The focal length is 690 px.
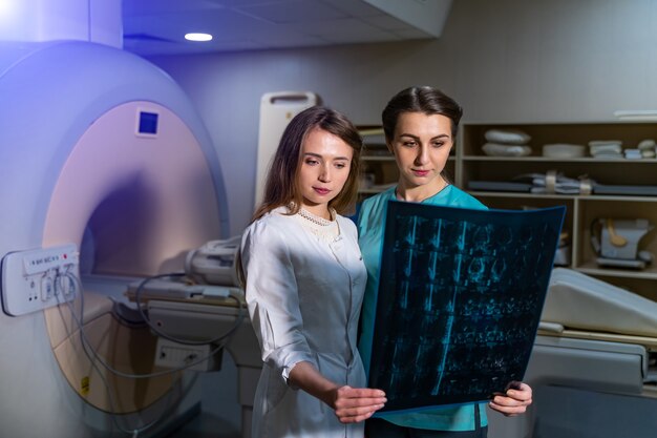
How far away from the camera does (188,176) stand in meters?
3.09

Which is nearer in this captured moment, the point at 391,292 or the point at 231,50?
the point at 391,292

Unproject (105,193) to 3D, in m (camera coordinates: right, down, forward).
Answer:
(-0.83, -0.09, 2.59)

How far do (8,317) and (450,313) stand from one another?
5.07ft

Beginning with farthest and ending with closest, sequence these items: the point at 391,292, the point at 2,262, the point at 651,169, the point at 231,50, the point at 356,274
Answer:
the point at 231,50 > the point at 651,169 > the point at 2,262 > the point at 356,274 > the point at 391,292

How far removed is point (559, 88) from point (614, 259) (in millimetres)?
1069

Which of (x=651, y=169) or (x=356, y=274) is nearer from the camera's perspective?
(x=356, y=274)

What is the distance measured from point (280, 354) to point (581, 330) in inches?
53.4

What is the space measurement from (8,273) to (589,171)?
324cm

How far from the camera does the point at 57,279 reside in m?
2.30

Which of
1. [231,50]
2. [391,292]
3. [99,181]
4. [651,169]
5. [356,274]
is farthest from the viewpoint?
[231,50]

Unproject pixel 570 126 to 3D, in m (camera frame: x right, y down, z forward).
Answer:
(1.44, -0.55, 4.12)

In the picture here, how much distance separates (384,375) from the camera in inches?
43.7

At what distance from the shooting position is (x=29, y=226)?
2.15 meters

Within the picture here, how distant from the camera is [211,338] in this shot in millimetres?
2668

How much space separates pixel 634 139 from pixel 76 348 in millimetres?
3177

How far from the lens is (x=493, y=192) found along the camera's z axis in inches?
160

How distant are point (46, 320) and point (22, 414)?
0.30 meters

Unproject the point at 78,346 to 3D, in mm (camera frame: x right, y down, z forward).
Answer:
(-886, 449, 2447)

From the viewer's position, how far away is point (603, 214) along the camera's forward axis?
13.4 feet

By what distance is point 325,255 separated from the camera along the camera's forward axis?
125 centimetres

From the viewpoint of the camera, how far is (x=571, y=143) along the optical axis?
163 inches
